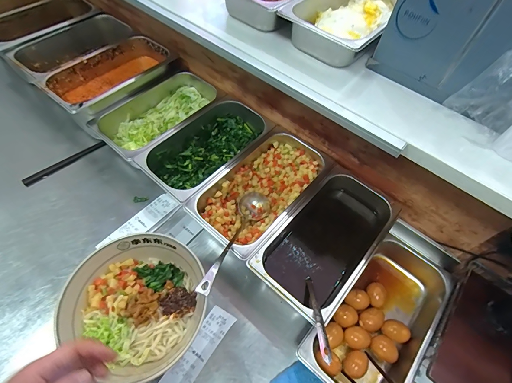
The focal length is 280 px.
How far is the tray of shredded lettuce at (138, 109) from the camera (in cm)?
78.2
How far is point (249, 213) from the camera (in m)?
0.55
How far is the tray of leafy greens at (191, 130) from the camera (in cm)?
71.7
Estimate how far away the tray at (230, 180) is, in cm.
66.0
